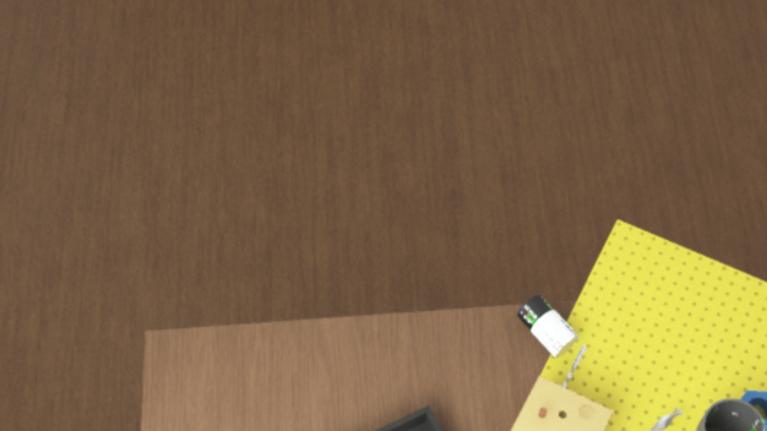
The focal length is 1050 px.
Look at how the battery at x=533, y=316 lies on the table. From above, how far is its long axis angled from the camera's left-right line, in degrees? Approximately 52 degrees
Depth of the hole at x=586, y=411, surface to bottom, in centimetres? Approximately 0.4 cm
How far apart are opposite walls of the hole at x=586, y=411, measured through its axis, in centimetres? Approximately 1.5 cm
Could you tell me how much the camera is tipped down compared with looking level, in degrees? Approximately 60 degrees
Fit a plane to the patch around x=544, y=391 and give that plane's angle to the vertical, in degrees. Approximately 90 degrees
